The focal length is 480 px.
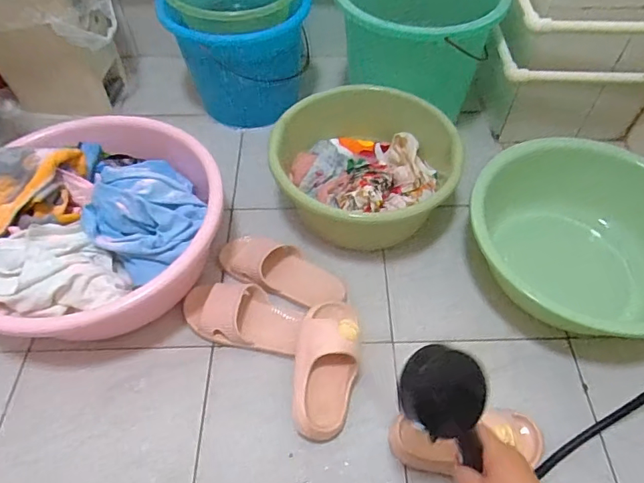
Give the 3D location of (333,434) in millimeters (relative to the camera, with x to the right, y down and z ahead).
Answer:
(18, 283, 699)

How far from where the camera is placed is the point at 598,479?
2.284 feet

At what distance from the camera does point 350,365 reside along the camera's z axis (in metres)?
0.730

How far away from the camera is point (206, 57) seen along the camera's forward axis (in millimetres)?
1101

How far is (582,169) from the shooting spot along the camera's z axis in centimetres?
93.2

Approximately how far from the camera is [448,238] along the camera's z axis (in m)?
0.957

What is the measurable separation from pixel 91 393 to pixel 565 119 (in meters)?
1.151

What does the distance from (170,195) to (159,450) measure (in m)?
0.401

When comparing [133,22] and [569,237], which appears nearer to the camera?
[569,237]

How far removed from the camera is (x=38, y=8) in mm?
990

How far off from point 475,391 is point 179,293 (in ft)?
1.724

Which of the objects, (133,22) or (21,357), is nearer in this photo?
(21,357)

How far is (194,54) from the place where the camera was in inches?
42.98

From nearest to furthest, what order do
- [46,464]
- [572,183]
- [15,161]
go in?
[46,464]
[15,161]
[572,183]

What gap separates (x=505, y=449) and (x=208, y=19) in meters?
1.003

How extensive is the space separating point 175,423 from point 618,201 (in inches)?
34.60

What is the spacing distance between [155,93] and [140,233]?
0.636 metres

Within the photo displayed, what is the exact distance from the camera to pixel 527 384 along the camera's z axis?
785mm

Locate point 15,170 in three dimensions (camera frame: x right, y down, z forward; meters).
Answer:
(-0.496, -0.114, 0.800)

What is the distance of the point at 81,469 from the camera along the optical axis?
2.304 feet

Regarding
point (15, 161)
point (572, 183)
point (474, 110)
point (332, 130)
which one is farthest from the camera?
point (474, 110)

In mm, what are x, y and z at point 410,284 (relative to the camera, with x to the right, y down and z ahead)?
(168, 81, 892)
